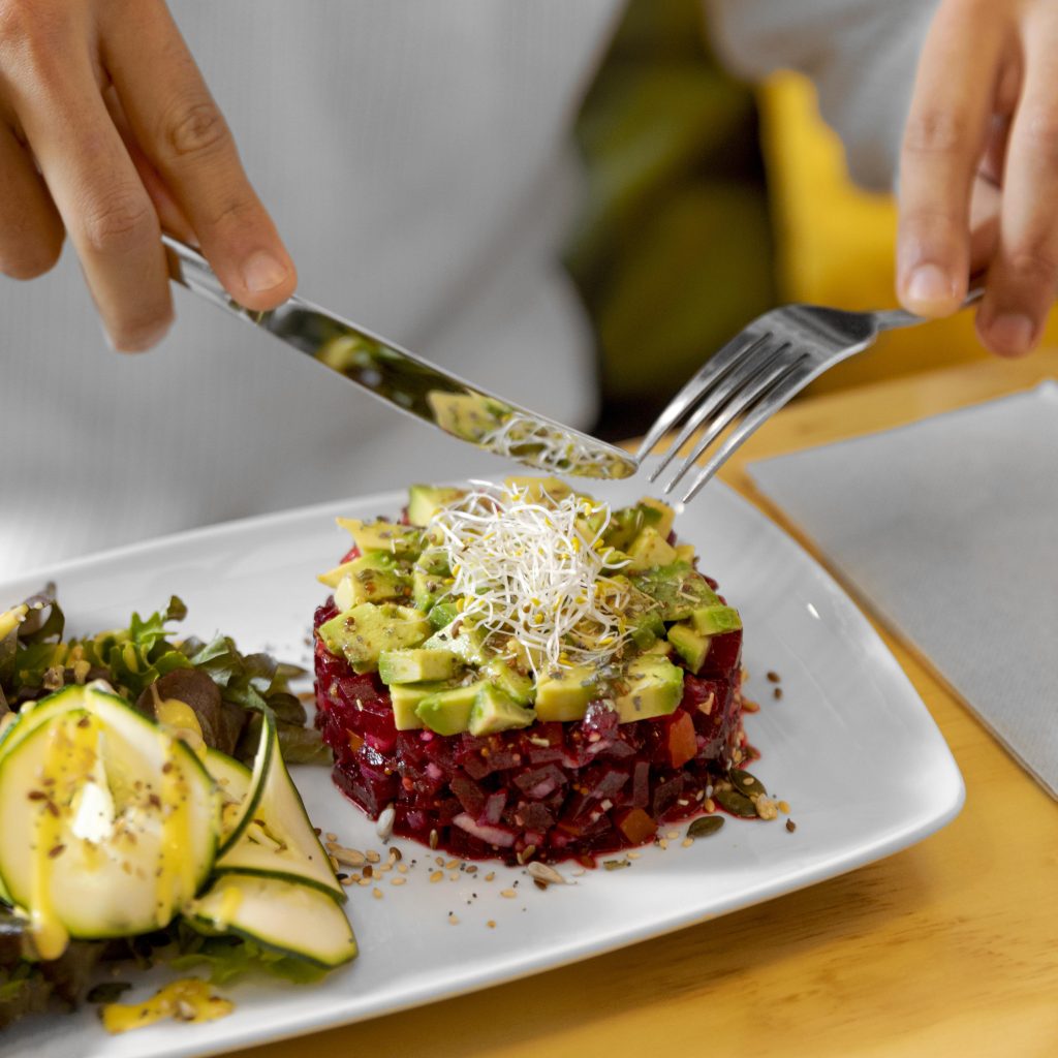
Prompt: How far from the camera would you say the fork tine @ (735, 407) is? I need it in centimeters.
Response: Measured from the camera, the fork tine @ (735, 407) is 45.5cm away.

Prompt: Is the camera closer to the sliced zucchini @ (277, 827) than to the spot at (307, 520)?
Response: Yes.

Prompt: Could you estimate how far the beetroot tartare stack is from the camera? I need it in centimeters.
Response: The range from the camera to the beetroot tartare stack is 40.7cm.

Prompt: Looking at this photo, what's the depth of the avocado cube @ (372, 631)? I need it in centimeters.
Response: Relative to the camera, the avocado cube @ (372, 631) sits at a depth of 41.8cm.

Prompt: I'd like to know which is nearer the camera: the spot at (29, 336) or the spot at (807, 643).
Response: Between the spot at (29, 336) and the spot at (807, 643), the lens is nearest to the spot at (807, 643).

Prompt: How far does the avocado cube @ (372, 631) sit from the beetroot tartare stack @ (527, 672)? I need it in centimeters.
Response: The actual distance between the beetroot tartare stack @ (527, 672) and the avocado cube @ (372, 631) is close to 3.7cm.

Prompt: Along the viewing direction, how far away is the silver fork? I need it in centimeters.
Response: From where the picture was taken, the silver fork is about 45.9cm away.

